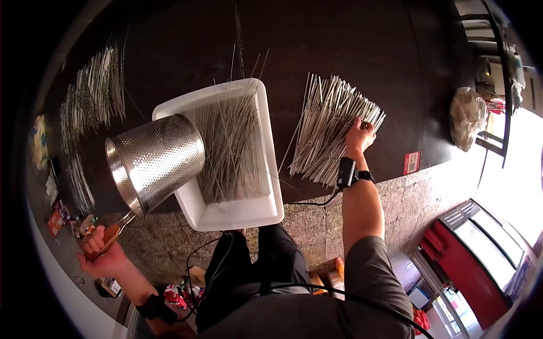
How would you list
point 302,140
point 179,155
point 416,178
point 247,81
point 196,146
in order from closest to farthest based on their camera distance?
point 179,155 → point 196,146 → point 247,81 → point 302,140 → point 416,178

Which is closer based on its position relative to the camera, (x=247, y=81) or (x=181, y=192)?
(x=247, y=81)

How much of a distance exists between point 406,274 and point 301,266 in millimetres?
3189

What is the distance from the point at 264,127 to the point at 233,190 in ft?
0.892

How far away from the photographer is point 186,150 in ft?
0.863

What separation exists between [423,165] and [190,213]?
0.988m

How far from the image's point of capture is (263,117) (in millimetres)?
394

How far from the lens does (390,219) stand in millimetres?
1444

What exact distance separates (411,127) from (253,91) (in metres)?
0.622

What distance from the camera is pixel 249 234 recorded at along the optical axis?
1.261 metres

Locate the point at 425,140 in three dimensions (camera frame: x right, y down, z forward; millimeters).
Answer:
(616, -138, 607)

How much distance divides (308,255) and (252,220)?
1.160 meters

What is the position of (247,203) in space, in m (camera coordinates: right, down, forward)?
(-0.148, 0.112, 0.574)

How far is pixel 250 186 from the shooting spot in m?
0.582

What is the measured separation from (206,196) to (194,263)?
49.55 inches

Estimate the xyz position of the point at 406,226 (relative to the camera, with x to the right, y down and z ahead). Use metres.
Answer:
(1.273, 0.623, 1.535)

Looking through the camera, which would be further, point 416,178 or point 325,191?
point 416,178

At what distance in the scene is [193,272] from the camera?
129.8 centimetres

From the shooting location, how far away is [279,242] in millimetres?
605

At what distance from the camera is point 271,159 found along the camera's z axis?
435 millimetres

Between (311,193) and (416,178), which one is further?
(416,178)

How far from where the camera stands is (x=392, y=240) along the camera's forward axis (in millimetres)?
1585

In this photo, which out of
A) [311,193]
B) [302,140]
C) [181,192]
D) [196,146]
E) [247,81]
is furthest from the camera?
[311,193]
